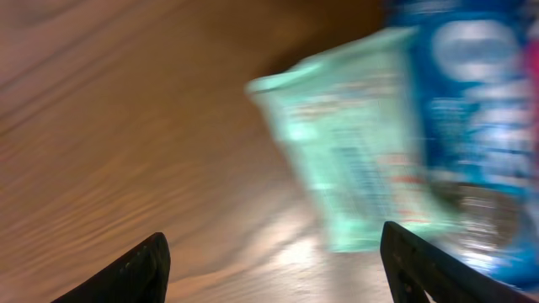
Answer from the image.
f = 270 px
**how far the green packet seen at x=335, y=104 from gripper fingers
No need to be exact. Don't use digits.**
Eighty-seven millimetres.

